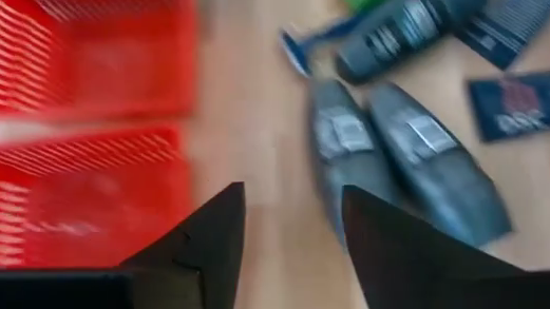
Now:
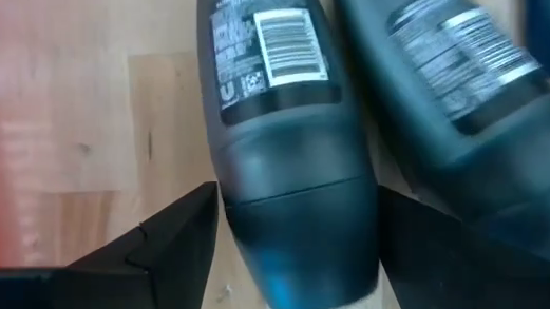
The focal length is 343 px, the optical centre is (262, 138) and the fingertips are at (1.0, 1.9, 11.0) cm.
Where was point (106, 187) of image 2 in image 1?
[260, 203]
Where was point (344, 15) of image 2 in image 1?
[370, 115]
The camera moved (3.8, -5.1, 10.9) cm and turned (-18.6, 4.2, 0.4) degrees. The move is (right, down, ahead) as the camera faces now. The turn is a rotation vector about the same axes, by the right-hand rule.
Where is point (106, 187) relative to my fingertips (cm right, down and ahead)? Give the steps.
Match in image 1: (260, 203)
Lens distortion: small
Without the rotation = (260, 203) rotated by (18.6, -4.2, -0.4) degrees = (235, 91)
Shift in x = 235 − 106 = 129 px
Pixels from centre = 235 − 262 = -27 px
Depth = (focal length × move right − pixels from centre × move ahead) ÷ shift = (343 × 3.8 − (-27) × 10.9) ÷ 129 = (1303.4 − (-294.3)) ÷ 129 = 1597.7 ÷ 129 = 12.4 cm
Right of the camera = (x − centre x) × depth ÷ focal length = (106 − 262) × 12.4 ÷ 343 = -5.6 cm
Down from the camera = (y − centre y) × depth ÷ focal length = (187 − 138) × 12.4 ÷ 343 = 1.8 cm
From the fingertips = (right, down, depth) − fingertips = (-5.6, 1.8, 12.4) − (1.0, 1.9, 11.0) = (-6.6, -0.1, 1.4) cm
Between the fingers? no
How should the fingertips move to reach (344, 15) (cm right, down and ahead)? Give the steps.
Match in image 1: (370, 115)
Lens distortion: too large to triangulate
Depth ≈ 10.3 cm
Right of the camera = (x − centre x) × depth ÷ focal length = (344 − 262) × 10.3 ÷ 343 = 2.5 cm
Down from the camera = (y − centre y) × depth ÷ focal length = (15 − 138) × 10.3 ÷ 343 = -3.7 cm
From the fingertips = (right, down, depth) − fingertips = (2.5, -3.7, 10.3) − (1.0, 1.9, 11.0) = (1.5, -5.6, -0.7) cm
Between the fingers? no
